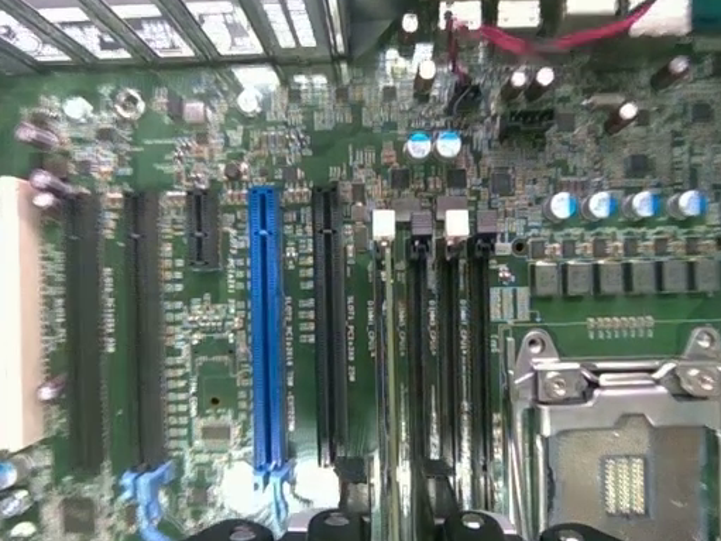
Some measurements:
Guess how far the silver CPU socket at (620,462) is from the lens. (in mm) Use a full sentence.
The distance from the camera to the silver CPU socket at (620,462) is 179 mm.
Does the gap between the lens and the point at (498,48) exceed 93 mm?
yes
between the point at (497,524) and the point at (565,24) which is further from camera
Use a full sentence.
Comparing the point at (497,524) with the point at (565,24), the object at greater depth is the point at (565,24).
